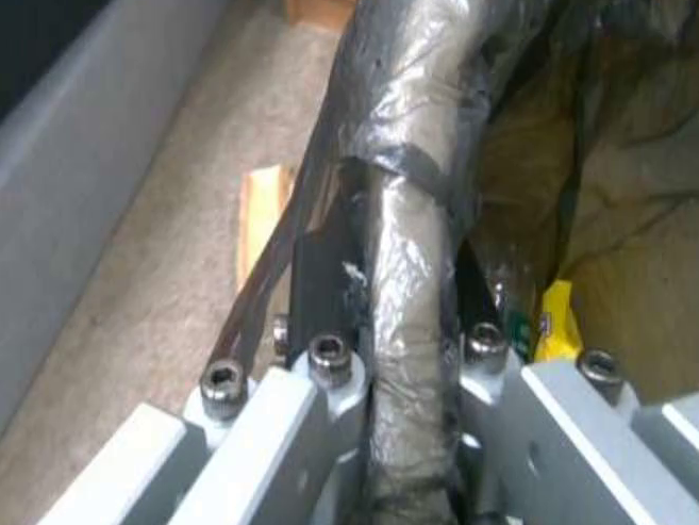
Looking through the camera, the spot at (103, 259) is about 59.1 cm away.
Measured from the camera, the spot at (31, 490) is 48.4 cm away.
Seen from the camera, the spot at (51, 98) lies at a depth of 44.8 cm.
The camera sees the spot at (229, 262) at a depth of 58.8 cm.
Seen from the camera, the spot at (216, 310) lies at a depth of 56.3 cm.
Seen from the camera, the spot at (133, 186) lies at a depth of 61.6 cm.
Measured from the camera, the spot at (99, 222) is 56.6 cm away.
